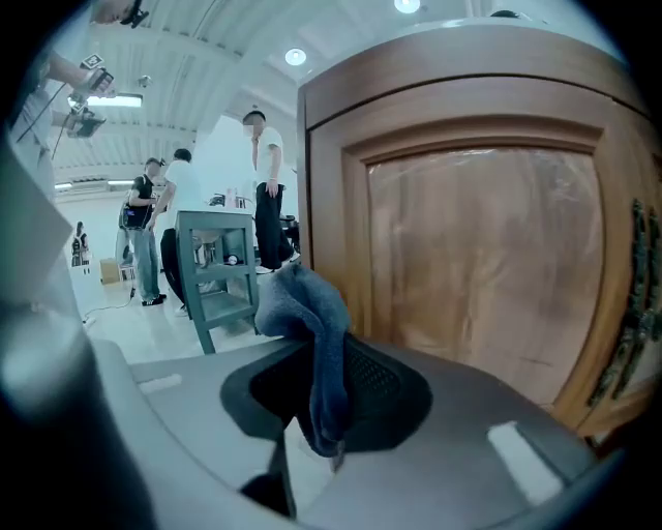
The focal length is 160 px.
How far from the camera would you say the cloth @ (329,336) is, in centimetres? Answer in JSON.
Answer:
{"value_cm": 9.6}
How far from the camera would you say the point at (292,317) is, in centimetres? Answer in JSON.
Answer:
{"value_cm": 9.6}
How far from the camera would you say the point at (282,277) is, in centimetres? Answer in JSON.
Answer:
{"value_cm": 10.4}
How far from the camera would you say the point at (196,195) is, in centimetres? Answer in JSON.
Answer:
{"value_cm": 225.1}
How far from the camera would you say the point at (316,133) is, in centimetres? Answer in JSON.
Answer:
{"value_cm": 12.7}
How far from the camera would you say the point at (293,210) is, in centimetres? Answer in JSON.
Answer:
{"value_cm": 472.8}
